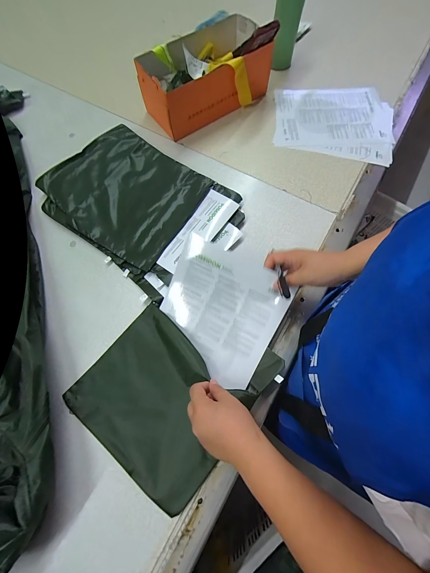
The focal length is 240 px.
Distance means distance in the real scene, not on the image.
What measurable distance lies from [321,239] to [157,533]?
0.591 metres

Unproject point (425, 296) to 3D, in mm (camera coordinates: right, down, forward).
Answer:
(119, 6, 136)

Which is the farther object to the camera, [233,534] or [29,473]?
[233,534]

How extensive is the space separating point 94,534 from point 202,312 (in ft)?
1.225

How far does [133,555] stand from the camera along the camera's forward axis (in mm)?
357

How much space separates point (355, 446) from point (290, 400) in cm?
24.5

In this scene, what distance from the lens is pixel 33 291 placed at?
46.7cm

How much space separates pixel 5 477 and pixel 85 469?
110 millimetres

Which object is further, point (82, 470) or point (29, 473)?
point (82, 470)

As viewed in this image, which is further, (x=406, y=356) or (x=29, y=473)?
(x=29, y=473)

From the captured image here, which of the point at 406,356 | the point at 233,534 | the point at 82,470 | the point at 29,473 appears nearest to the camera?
the point at 406,356

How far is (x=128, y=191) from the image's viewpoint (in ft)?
1.797

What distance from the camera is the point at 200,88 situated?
53.8 cm

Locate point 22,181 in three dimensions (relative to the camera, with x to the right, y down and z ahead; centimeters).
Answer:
(-44.4, -24.1, 55.2)

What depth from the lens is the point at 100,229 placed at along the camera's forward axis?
0.509 m

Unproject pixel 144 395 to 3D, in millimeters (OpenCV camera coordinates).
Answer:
(-124, 191, 422)

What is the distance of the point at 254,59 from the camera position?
56.0 cm

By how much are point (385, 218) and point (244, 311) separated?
3.981 ft

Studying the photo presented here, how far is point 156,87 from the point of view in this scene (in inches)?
20.34

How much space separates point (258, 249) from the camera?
505 mm

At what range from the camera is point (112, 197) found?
20.91 inches

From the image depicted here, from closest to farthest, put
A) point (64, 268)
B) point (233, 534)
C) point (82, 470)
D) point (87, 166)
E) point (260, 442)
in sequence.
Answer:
point (260, 442) → point (82, 470) → point (64, 268) → point (87, 166) → point (233, 534)

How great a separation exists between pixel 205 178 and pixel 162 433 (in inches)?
20.20
